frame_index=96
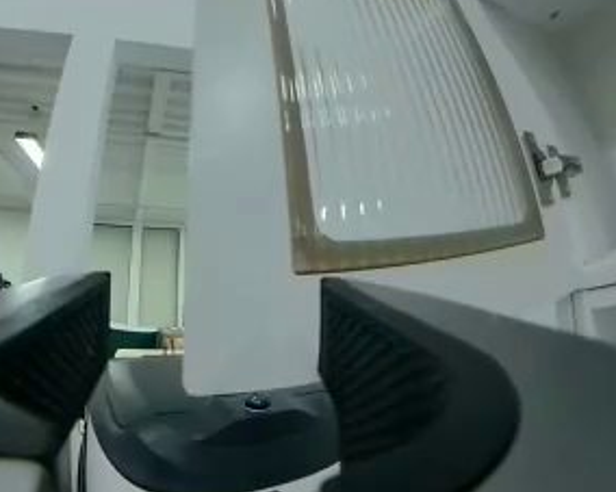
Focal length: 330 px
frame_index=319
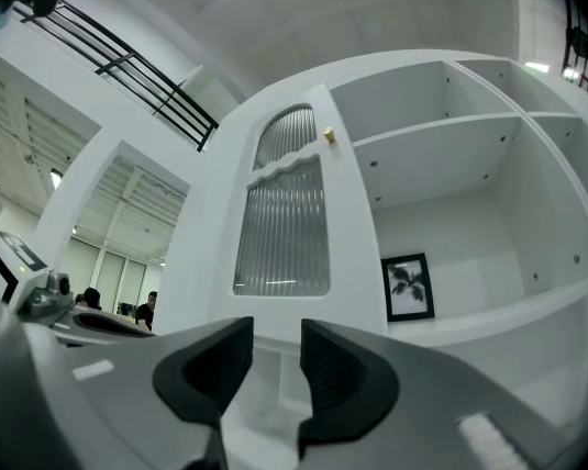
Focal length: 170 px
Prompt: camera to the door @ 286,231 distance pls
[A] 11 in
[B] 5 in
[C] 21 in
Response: [A]

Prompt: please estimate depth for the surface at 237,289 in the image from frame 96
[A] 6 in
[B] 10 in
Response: [A]

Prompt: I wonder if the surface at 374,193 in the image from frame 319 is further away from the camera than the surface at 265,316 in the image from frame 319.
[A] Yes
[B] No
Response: [A]

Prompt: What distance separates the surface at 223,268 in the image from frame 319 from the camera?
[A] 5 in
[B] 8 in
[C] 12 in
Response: [C]

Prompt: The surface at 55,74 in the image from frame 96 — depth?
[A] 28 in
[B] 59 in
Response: [B]

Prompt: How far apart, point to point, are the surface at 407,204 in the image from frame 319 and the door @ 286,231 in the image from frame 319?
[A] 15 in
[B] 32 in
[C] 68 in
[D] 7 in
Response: [A]

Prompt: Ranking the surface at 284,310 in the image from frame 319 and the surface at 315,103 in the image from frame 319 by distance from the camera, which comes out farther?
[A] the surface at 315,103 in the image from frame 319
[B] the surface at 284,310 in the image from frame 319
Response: [A]

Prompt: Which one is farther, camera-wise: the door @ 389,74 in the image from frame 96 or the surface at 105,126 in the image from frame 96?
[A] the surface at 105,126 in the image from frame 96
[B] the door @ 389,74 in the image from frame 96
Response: [A]

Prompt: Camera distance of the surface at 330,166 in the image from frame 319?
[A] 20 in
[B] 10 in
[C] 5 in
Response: [B]

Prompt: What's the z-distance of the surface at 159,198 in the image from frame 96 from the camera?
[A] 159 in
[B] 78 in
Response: [A]

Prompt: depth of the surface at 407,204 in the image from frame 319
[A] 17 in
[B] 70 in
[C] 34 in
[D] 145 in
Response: [A]

